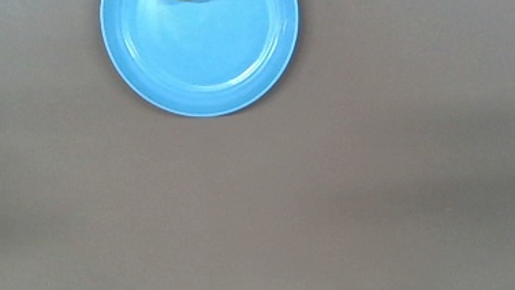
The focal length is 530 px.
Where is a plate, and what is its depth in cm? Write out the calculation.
Location: (221, 52)
Edges: (102, 22), (298, 13)
Size in pixels = sqrt((298 - 102)^2 + (22 - 13)^2) = 196 px
Physical size ≈ 20.0 cm
Depth = focal length * physical size / size in pixels = 530 * 20.0 / 196 = 54.1 cm
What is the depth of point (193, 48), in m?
0.553
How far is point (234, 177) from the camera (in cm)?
59.3
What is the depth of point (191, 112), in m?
0.560
